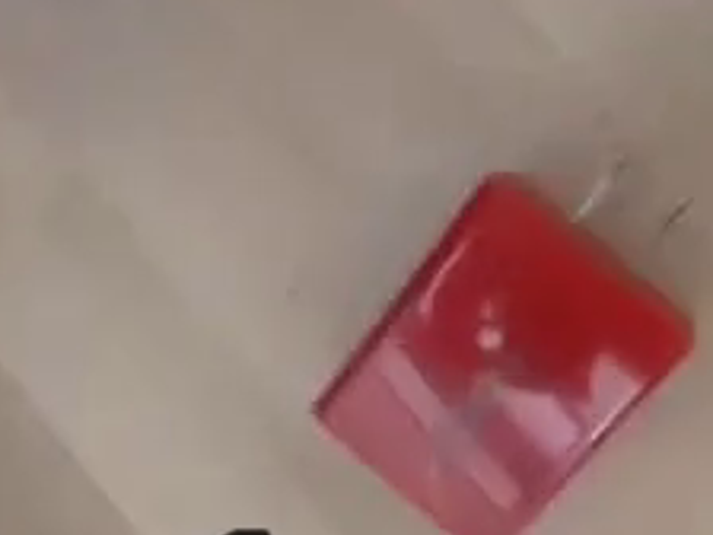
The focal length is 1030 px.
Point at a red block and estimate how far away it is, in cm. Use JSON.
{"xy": [501, 406], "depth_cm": 18.0}
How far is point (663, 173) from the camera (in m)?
0.19
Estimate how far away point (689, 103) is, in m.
0.19
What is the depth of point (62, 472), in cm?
24.2
